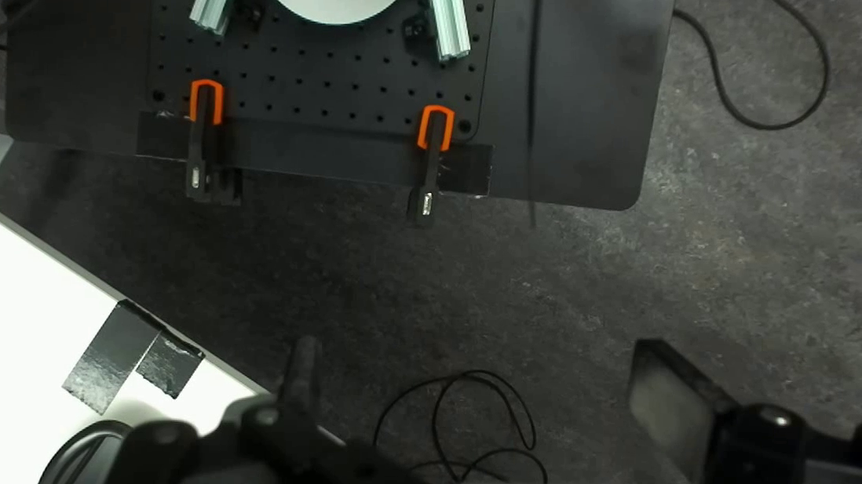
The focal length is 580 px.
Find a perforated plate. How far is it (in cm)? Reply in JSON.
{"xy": [312, 75], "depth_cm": 51.9}
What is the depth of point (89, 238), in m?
1.371
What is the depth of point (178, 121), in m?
0.535
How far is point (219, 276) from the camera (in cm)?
135.8
